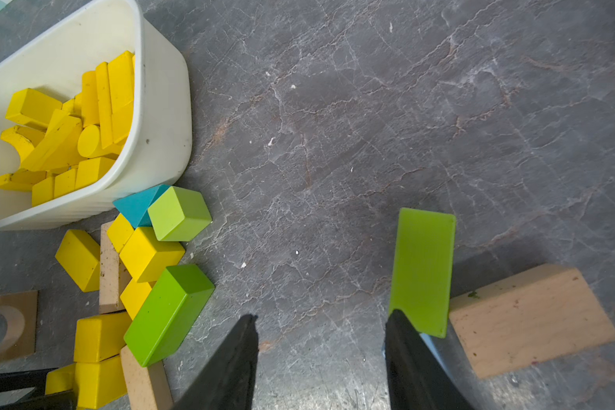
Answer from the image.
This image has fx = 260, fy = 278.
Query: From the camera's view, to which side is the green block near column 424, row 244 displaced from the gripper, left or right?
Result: right
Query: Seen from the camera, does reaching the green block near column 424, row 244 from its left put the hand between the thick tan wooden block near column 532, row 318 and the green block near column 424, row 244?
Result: no
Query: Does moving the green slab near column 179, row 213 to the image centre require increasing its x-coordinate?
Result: yes
